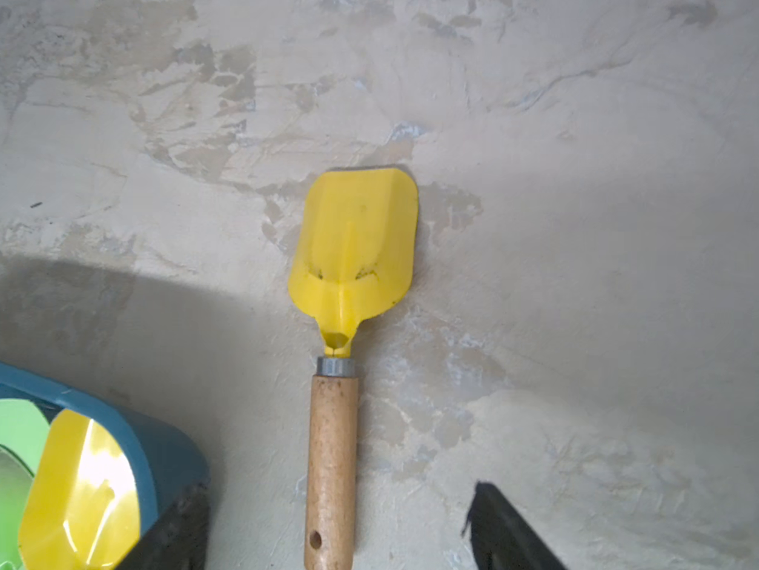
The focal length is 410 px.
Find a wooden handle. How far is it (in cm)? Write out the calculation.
Pixel: (332, 389)
Opposite edges: (307, 477), (355, 478)
Apparent size = √((355 - 307)² + (478 - 477)²) = 48 px
Actual size ≈ 2.1 cm
Distance from the camera = focal length × actual size / apparent size = 410 × 2.1 / 48 = 17.9 cm
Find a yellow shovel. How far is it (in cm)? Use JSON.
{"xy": [356, 241], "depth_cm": 20.7}
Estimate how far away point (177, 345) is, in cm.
24.3
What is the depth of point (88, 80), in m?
0.330
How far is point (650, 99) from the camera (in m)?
0.212
